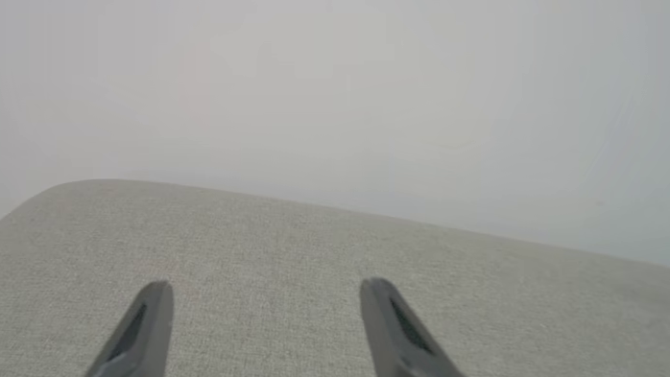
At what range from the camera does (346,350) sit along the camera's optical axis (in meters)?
0.288

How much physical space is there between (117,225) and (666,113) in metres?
0.642

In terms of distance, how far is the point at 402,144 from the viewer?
0.603m

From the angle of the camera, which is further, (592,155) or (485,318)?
(592,155)

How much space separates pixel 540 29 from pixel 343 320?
425 millimetres

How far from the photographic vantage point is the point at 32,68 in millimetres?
532

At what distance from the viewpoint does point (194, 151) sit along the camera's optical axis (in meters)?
0.586

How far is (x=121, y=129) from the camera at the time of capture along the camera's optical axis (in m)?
0.569

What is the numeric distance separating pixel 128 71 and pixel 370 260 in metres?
0.376

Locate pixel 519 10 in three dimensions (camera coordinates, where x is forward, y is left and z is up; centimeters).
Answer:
(55.0, -19.8, 19.3)

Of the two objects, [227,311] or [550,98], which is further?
[550,98]

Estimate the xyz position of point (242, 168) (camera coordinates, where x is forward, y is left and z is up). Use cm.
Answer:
(60.1, 12.1, 2.6)

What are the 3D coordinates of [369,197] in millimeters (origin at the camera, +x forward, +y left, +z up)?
(628, -42, -12)

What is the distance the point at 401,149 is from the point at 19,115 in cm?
48.9

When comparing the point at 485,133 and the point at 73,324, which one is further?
the point at 485,133

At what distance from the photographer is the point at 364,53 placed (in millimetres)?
555

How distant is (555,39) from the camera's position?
1.863ft

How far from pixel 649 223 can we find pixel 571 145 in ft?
0.584

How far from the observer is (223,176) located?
0.602 meters

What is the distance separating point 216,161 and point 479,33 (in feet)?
1.121

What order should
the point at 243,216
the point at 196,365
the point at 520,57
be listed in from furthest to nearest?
the point at 520,57 → the point at 243,216 → the point at 196,365

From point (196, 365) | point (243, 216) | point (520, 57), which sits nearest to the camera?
point (196, 365)

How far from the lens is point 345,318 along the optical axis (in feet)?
1.029
